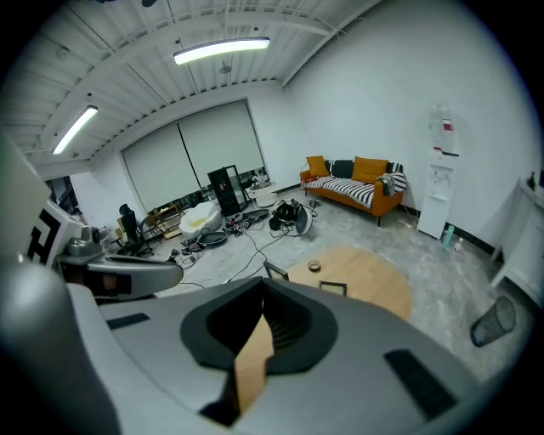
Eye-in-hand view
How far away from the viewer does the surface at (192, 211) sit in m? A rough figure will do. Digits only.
2.6
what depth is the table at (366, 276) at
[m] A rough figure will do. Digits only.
0.4
